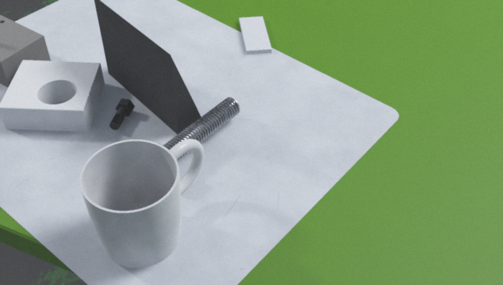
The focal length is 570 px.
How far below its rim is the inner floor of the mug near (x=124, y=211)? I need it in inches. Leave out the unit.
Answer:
2.8
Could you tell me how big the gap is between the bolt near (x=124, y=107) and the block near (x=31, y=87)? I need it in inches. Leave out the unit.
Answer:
0.8
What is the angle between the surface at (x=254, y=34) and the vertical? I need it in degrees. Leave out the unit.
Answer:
90
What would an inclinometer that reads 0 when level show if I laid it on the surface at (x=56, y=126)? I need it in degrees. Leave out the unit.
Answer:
90
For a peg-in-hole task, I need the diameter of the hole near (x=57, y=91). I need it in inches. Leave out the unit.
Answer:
1.5
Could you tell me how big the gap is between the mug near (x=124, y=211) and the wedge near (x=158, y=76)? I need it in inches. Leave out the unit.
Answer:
2.6
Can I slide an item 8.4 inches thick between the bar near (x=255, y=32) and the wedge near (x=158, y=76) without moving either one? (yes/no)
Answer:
no
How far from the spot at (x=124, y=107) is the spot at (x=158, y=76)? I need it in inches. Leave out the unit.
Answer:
2.4
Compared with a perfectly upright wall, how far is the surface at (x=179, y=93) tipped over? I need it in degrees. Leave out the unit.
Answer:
0
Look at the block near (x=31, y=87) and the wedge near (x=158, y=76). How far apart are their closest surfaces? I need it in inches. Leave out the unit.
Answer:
0.5
